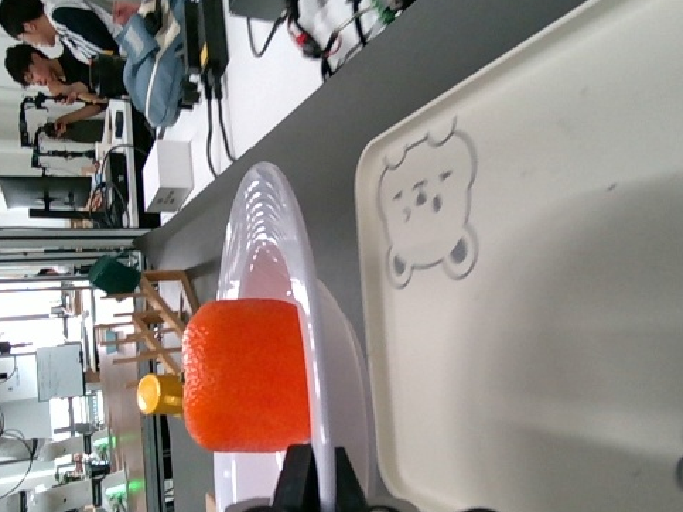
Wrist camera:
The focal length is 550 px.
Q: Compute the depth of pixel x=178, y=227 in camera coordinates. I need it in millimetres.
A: 1128 millimetres.
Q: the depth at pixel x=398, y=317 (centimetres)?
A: 40.9 centimetres.
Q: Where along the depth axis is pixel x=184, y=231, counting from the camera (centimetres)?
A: 109.0 centimetres.
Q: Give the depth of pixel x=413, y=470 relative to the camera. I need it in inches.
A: 15.3 inches.
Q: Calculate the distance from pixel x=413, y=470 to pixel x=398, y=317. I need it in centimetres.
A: 11.2 centimetres.
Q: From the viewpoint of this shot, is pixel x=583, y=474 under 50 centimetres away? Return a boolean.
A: True
